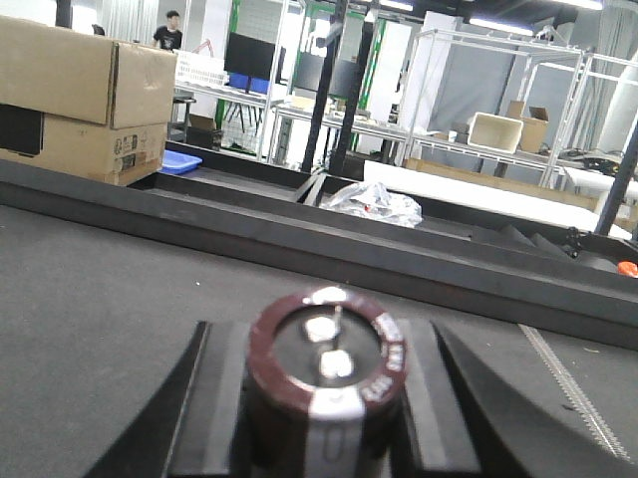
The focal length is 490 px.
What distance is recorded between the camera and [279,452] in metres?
0.09

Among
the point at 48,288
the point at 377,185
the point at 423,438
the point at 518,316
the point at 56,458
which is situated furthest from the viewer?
the point at 377,185

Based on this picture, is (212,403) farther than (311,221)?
No

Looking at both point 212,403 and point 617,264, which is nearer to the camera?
point 212,403

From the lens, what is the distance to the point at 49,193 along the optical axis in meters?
0.79

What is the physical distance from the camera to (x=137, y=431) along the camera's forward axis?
0.08 metres

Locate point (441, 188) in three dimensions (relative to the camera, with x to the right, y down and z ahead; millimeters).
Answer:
(509, -147, 2028)

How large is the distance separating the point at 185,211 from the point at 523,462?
0.75 metres

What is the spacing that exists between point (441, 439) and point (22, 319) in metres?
0.56

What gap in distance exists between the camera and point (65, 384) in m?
0.44

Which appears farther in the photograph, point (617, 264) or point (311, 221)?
point (617, 264)

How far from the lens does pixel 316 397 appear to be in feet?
0.27

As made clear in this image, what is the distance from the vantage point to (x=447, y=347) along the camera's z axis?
0.337ft

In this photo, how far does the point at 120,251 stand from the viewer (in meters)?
0.73

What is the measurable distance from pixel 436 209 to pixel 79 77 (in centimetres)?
126.7

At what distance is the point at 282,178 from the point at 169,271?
1045 millimetres

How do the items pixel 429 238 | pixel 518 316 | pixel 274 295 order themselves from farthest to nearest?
pixel 429 238, pixel 518 316, pixel 274 295

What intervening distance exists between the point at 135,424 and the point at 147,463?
1.1 centimetres

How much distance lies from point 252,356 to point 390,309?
677mm

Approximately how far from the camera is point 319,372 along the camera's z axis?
8.7 centimetres

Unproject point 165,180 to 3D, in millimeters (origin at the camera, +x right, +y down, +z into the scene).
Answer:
(-325, -93, 1054)

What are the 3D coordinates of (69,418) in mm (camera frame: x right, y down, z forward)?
(-205, 161, 408)

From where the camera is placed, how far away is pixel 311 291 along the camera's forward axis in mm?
103
